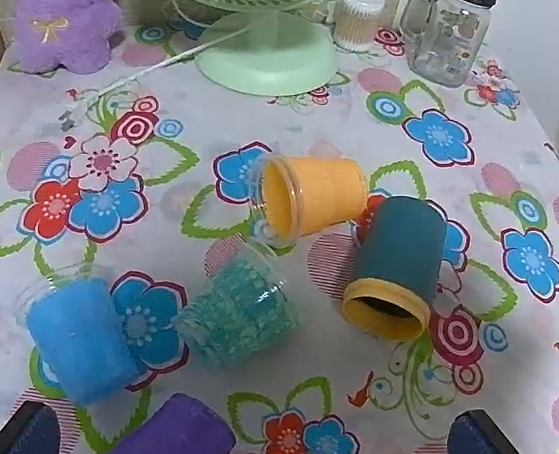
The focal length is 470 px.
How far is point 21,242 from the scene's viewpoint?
1.231 ft

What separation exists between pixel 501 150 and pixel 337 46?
25.0 cm

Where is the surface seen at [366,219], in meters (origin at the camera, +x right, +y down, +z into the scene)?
(0.080, -0.008, 0.426)

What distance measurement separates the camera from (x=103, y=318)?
0.955ft

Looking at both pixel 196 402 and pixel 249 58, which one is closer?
pixel 196 402

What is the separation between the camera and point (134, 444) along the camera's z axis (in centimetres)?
24.2

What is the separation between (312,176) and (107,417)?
23.8 centimetres

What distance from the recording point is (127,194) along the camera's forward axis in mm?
417

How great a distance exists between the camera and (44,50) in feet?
1.57

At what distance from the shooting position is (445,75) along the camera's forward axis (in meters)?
0.55

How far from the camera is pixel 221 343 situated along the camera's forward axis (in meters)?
0.29

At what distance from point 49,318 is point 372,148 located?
1.157 ft

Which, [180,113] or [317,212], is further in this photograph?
[180,113]

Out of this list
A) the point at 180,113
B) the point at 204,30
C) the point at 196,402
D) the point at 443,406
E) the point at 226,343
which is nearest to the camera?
the point at 196,402

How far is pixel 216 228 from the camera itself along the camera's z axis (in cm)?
40.3

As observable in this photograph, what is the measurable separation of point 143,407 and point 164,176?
0.22 metres

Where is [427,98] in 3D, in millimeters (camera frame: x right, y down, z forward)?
(184, -161, 546)

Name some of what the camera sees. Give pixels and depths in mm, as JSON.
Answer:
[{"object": "floral tablecloth", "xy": [513, 213], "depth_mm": 454}]
